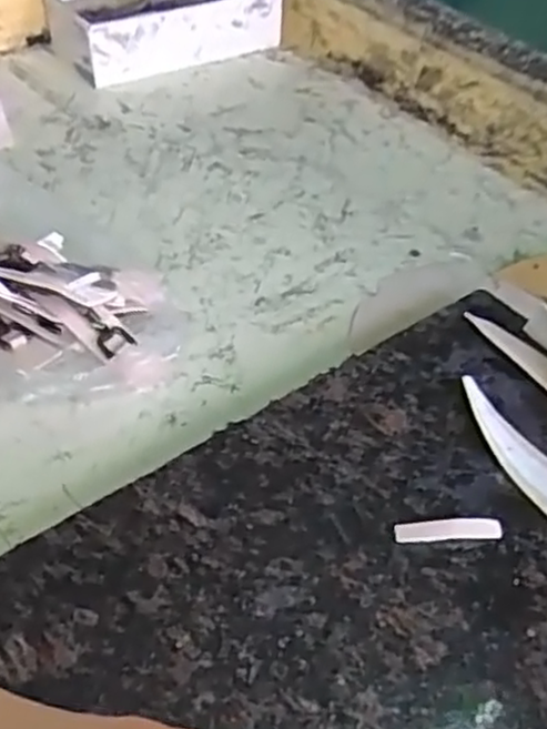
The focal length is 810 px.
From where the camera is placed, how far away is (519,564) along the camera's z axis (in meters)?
0.353

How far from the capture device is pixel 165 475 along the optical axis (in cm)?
38.7

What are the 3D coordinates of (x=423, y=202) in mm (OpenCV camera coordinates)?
(111, -120, 602)

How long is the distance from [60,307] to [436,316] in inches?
8.51

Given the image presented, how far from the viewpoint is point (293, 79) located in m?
0.736

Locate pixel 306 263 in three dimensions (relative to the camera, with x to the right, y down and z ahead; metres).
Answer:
(0.022, -0.067, 0.543)

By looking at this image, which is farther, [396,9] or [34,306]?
[396,9]

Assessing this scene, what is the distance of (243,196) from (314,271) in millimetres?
97

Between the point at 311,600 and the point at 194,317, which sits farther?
the point at 194,317

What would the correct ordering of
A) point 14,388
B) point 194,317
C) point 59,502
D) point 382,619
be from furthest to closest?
1. point 194,317
2. point 14,388
3. point 59,502
4. point 382,619

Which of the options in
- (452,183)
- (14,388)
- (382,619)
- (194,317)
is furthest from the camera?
(452,183)

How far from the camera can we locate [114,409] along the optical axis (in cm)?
44.5

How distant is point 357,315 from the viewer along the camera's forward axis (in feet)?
1.661

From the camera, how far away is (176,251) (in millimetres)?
548

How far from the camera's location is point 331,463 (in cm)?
39.2

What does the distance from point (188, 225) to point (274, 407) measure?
0.655 ft

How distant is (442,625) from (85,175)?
0.427m

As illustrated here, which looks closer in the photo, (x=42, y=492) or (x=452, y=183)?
(x=42, y=492)

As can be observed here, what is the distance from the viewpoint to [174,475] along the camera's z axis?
15.19 inches

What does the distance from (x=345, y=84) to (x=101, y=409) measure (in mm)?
428

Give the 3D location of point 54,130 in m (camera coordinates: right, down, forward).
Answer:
(-0.172, -0.184, 0.656)

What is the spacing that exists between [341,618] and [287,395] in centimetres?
13.1

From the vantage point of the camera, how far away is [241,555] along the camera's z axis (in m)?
0.355
